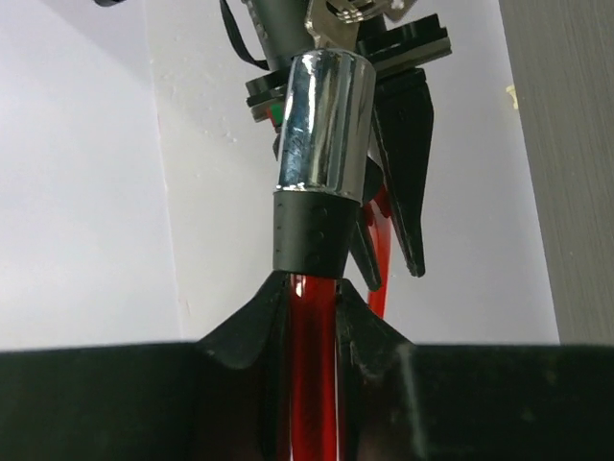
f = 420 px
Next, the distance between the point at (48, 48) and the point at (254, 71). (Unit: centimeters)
35.9 centimeters
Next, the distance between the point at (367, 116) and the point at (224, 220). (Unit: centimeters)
58.9 centimeters
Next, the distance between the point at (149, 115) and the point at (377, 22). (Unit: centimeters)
62.1 centimeters
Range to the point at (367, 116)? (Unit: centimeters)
11.6 centimeters
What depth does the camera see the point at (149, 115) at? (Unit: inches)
27.7 inches
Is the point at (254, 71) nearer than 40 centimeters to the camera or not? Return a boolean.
false
